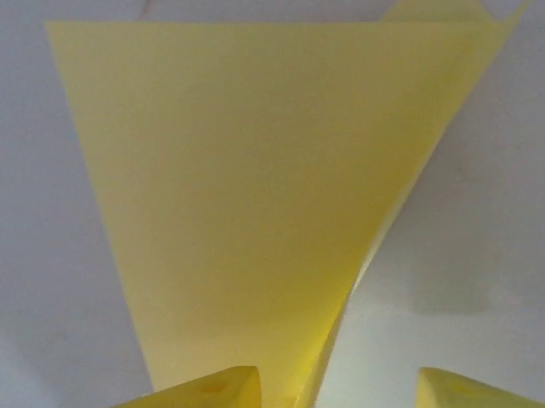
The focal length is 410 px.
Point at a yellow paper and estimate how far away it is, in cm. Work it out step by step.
Pixel: (257, 154)
Edges: (67, 94), (374, 247)
Apparent size = √((374 - 67)² + (247 - 94)²) = 343 px
Physical size ≈ 8.4 cm
Depth = focal length · physical size / apparent size = 410 · 8.4 / 343 = 10.0 cm
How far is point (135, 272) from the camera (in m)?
0.118
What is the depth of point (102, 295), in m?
0.123
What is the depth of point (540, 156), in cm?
9.0
